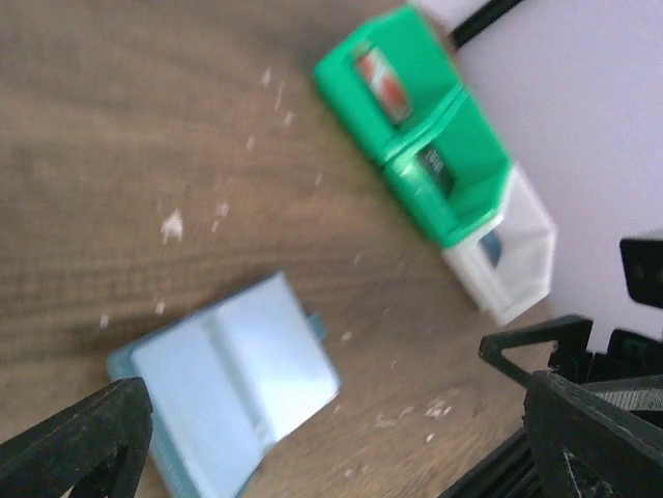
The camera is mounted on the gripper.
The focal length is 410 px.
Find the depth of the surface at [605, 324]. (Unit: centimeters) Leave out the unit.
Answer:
66.0
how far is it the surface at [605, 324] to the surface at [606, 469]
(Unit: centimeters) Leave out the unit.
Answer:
71.8
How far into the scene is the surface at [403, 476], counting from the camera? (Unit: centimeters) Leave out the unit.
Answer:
34.3
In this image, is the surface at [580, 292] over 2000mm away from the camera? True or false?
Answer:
False
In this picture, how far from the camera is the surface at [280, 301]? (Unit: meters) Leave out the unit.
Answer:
0.289
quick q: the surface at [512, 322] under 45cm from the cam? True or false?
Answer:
False
